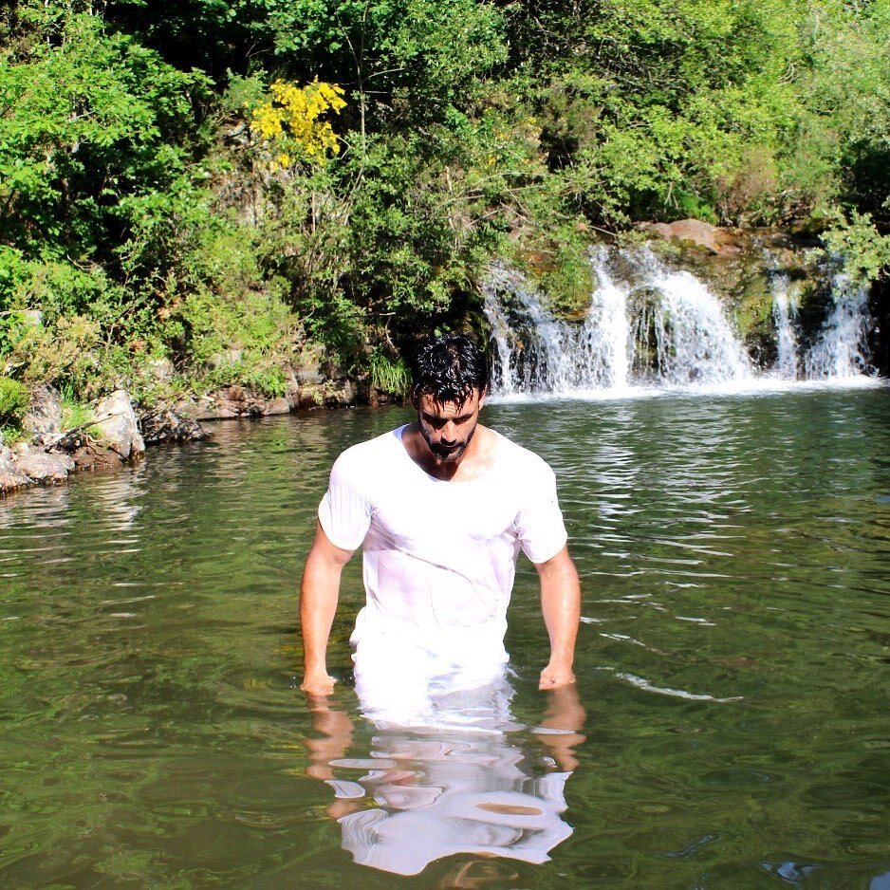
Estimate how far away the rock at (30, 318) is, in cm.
1471.9
